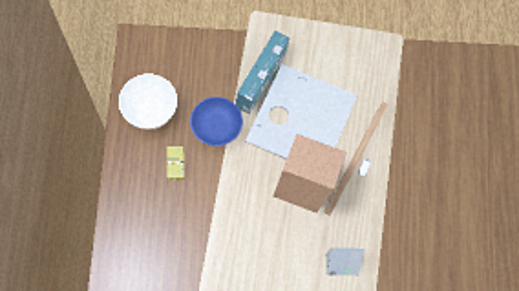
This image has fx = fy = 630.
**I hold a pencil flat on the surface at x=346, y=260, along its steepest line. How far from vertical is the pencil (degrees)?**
Approx. 34 degrees

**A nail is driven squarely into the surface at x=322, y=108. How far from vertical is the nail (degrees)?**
Approx. 0 degrees

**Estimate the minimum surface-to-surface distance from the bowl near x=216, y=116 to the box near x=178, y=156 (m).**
Approx. 0.030 m

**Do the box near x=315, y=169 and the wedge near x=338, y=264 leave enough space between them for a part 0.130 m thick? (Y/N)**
N

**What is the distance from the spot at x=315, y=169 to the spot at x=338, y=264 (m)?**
Approx. 0.205 m

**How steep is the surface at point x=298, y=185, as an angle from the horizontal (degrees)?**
Approx. 89 degrees

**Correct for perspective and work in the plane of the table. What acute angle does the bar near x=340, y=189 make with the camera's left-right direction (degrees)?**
Approx. 62 degrees

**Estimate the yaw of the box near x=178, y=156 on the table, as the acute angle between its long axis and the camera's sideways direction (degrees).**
Approx. 87 degrees

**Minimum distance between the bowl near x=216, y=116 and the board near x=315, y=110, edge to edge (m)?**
Approx. 0.020 m

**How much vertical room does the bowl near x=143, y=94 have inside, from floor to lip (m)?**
Approx. 0.050 m

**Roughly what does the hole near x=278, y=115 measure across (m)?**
Approx. 0.040 m

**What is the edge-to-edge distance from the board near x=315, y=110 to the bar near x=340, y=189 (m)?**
Approx. 0.033 m

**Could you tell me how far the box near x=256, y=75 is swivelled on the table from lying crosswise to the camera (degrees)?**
Approx. 62 degrees

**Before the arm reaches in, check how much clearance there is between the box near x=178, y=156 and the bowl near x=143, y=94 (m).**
Approx. 0.039 m

